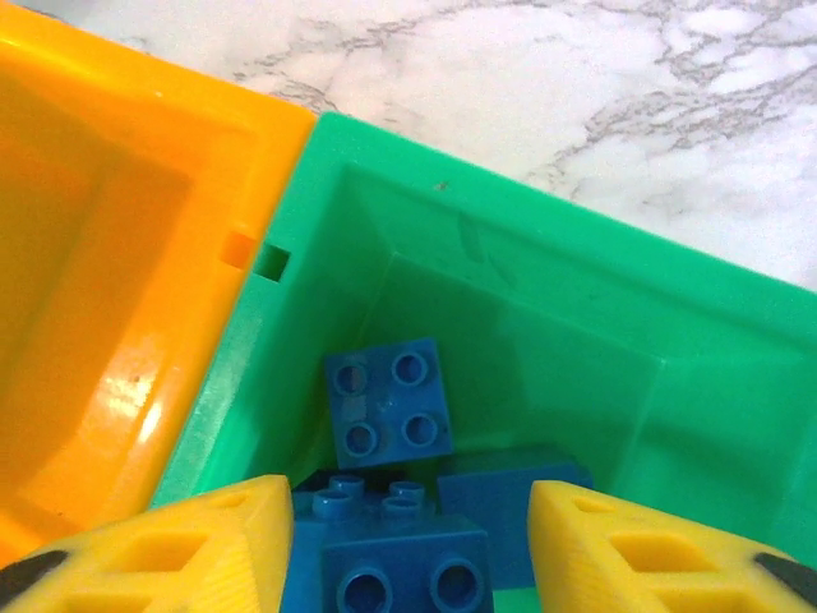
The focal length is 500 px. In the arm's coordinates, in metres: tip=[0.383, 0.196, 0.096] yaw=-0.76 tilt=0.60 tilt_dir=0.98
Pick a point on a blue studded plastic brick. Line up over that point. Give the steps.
Blue studded plastic brick: pixel (396, 567)
Going straight down, the gripper lands at: (429, 472)
Gap right in the image ≈ -0.002 m
Gap up in the image ≈ -0.011 m
Image right, in the arm's axes = (cos(yaw), sin(yaw)) = (cos(-0.76), sin(-0.76)) = (0.725, -0.689)
Image up, in the arm's axes = (-sin(yaw), cos(yaw)) = (0.689, 0.725)
Move = gap right · image right + gap up · image up = -0.002 · (0.725, -0.689) + (-0.011) · (0.689, 0.725) = (-0.009, -0.007) m
Target = tip + move = (0.383, 0.196) + (-0.009, -0.007) = (0.374, 0.189) m
Length of the move = √((-0.009)² + (-0.007)²) = 0.011 m
Already lined up (within 0.02 m)? 0.011 < 0.02, so yes
